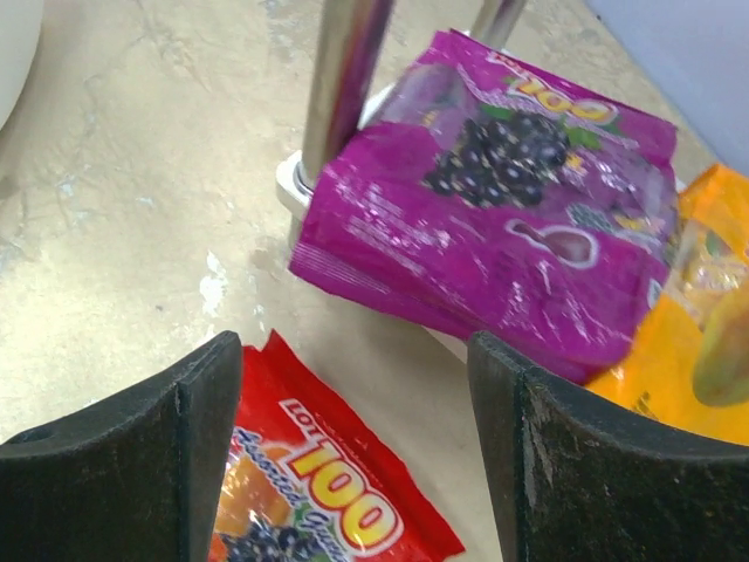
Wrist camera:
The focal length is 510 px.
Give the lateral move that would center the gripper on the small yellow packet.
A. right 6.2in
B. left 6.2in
A
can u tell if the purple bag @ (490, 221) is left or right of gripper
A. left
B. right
B
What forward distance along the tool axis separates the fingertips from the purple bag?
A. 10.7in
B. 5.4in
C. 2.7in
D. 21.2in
C
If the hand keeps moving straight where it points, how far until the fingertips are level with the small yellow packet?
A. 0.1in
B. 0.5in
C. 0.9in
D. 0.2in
C
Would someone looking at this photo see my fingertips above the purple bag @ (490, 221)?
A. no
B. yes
A
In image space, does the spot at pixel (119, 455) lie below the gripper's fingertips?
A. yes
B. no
A
